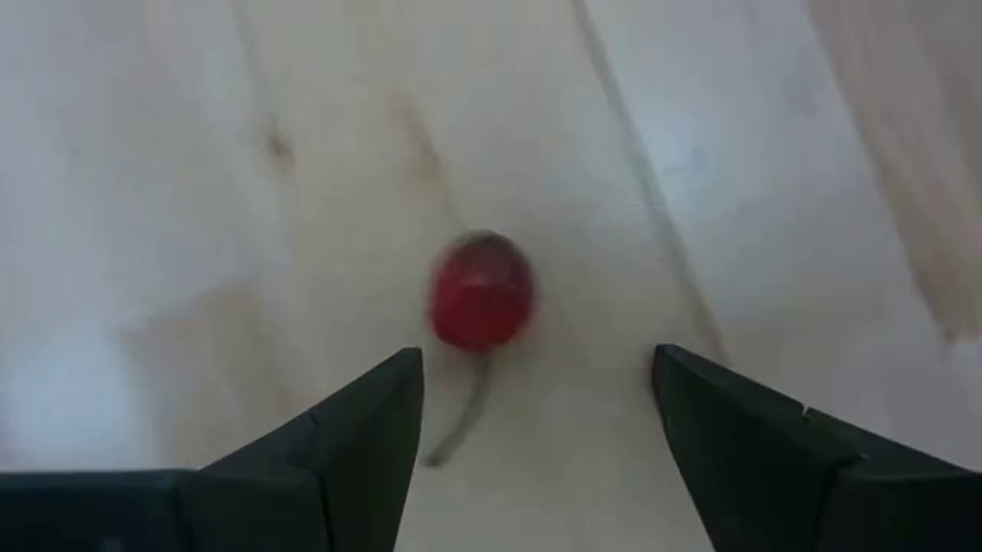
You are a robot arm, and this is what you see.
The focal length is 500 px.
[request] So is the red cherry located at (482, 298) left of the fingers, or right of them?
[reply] Left.
